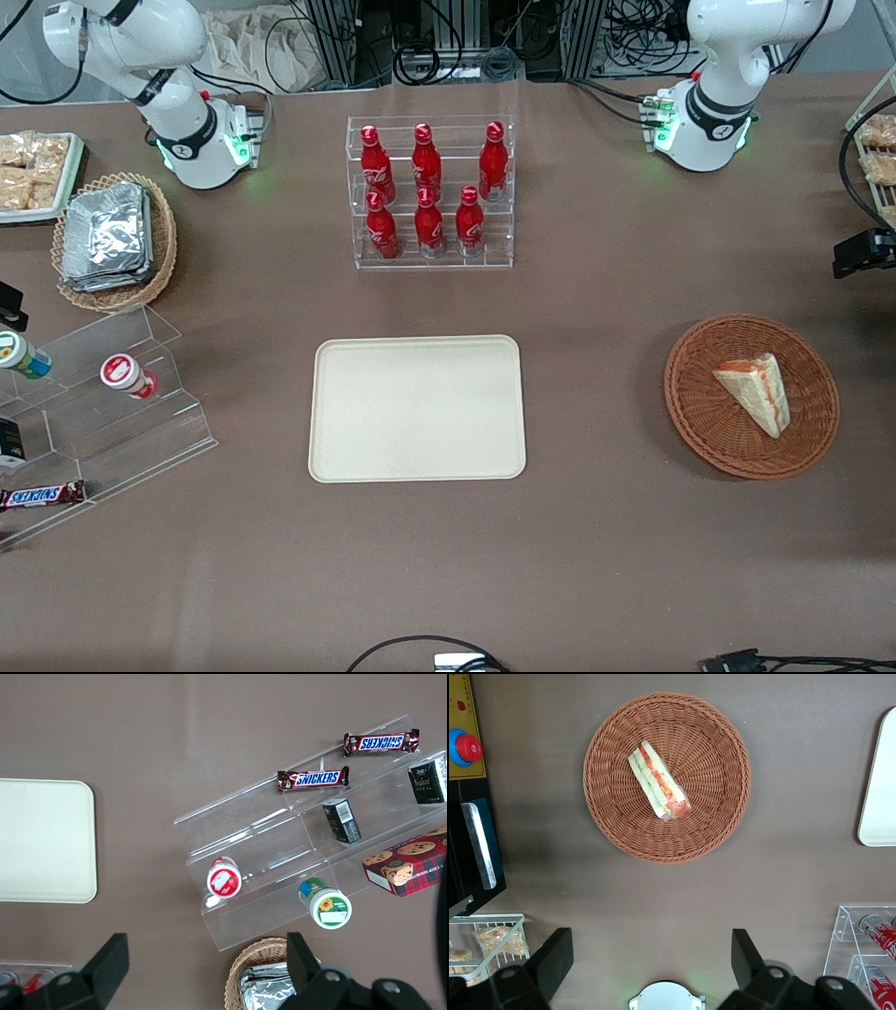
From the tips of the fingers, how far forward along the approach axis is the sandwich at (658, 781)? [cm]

29.2

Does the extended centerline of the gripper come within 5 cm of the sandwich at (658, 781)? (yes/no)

No.

